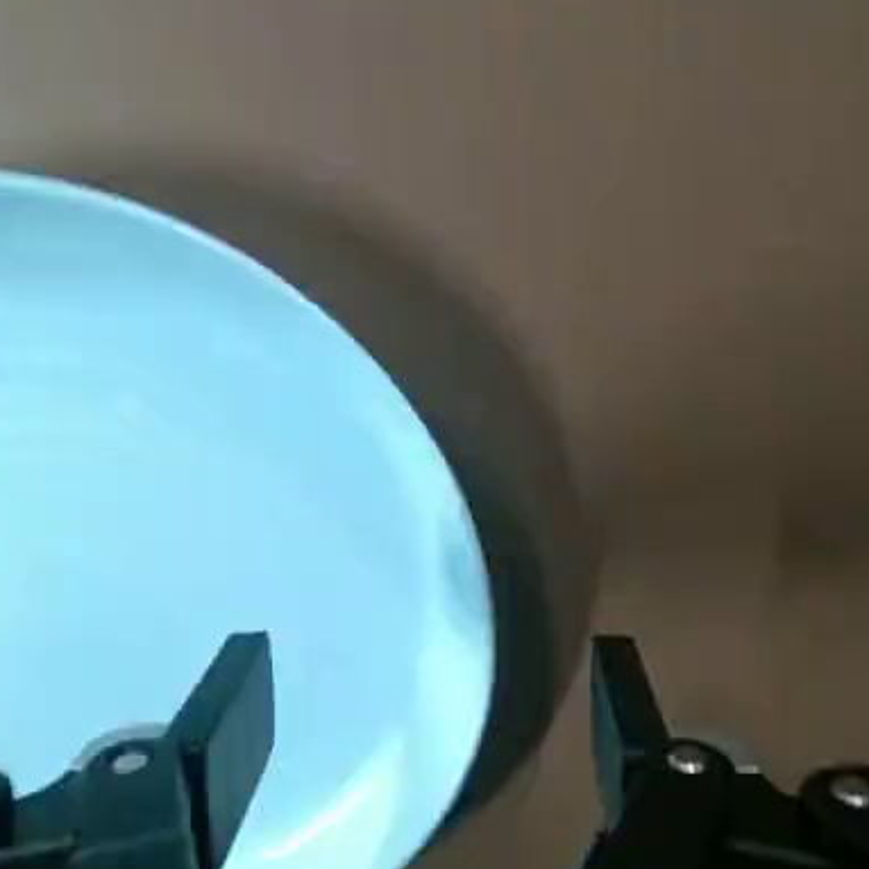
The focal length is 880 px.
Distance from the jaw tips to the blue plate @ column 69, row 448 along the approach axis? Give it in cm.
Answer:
Still 2.5 cm.
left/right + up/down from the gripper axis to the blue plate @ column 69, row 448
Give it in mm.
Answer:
The gripper should go 75 mm to the left and 34 mm up.
